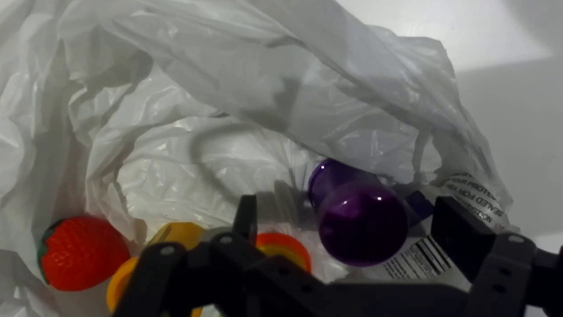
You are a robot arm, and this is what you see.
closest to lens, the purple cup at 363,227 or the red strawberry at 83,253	the purple cup
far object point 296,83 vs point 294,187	point 294,187
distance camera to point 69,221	195 millimetres
